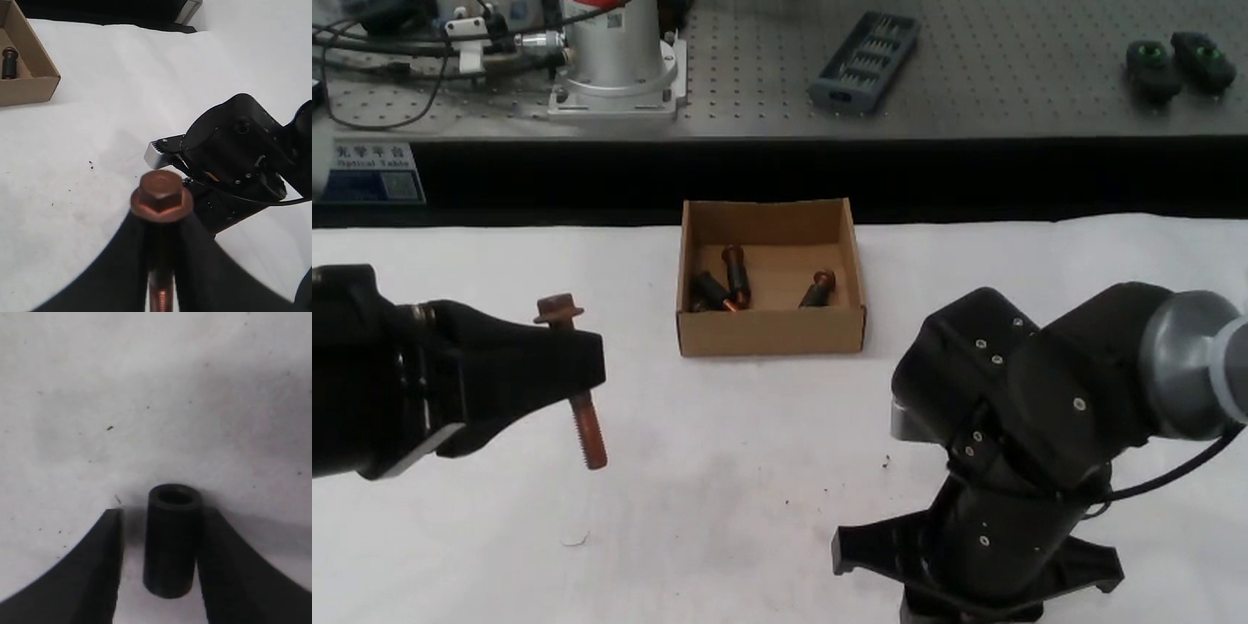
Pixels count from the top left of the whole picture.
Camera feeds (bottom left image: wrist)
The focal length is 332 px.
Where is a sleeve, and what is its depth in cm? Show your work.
Pixel: (173, 541)
Edge pixels: (170, 599), (177, 484)
Apparent size = √((177 - 170)² + (599 - 484)²) = 115 px
Real size ≈ 3.7 cm
Depth = focal length × real size / apparent size = 332 × 3.7 / 115 = 10.7 cm
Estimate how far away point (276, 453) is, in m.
0.103
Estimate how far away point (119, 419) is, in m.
0.108
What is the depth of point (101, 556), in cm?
8.6
